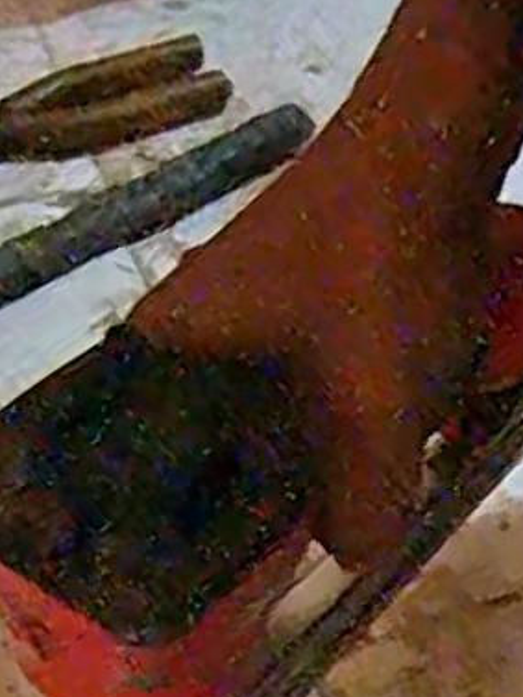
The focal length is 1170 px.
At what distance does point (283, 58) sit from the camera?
686 millimetres

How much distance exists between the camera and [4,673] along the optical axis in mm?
384

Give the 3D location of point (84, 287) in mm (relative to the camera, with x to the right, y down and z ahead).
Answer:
(-83, -27, 553)

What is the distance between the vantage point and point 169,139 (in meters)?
0.630

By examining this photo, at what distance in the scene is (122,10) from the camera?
72.4 centimetres

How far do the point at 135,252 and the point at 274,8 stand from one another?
0.791 feet

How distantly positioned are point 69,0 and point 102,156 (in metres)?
0.146

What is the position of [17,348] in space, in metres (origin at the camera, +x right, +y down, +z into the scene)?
(-0.107, 0.001, 0.518)

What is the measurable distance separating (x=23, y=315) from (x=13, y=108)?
14.2cm

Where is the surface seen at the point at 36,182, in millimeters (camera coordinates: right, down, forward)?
(-114, -82, 608)

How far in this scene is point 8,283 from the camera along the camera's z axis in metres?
0.547

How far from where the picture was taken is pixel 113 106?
63.7 centimetres

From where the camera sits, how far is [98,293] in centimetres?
54.5

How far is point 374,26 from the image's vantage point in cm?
71.7

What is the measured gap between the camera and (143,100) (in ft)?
2.108
